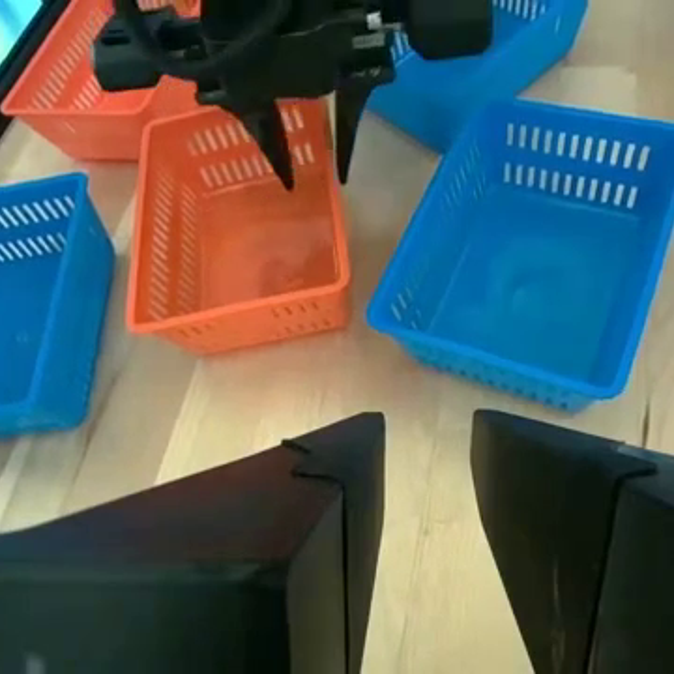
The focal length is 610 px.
**The orange basket at [233, 244] — how far ahead of the fingertips along the approach axis?**
The remaining forward travel before the fingers are even with the orange basket at [233, 244] is 30 cm.

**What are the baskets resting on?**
A light wooden surface

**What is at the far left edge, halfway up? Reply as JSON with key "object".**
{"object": "blue basket"}

**Give the along-axis distance from the fingertip plane to the blue basket at [532, 253].**
The gripper's remaining advance to be level with the blue basket at [532, 253] is 25 cm.

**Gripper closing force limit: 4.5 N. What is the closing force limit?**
4.5 N

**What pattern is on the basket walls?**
Rows of slotted holes

